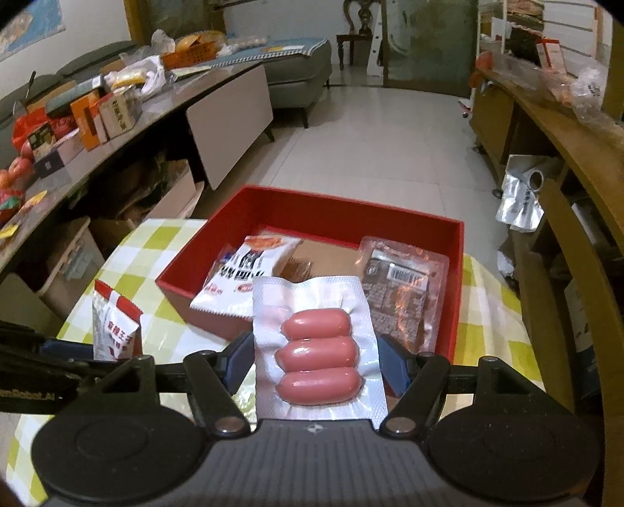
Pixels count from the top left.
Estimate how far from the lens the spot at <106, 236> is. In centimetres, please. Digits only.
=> 57.2
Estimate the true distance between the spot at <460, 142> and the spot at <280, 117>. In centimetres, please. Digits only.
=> 96.7
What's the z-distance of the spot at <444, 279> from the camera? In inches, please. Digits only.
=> 10.3
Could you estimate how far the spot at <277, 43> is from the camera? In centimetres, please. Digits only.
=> 127.0
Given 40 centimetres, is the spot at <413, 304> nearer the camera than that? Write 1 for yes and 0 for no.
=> 1
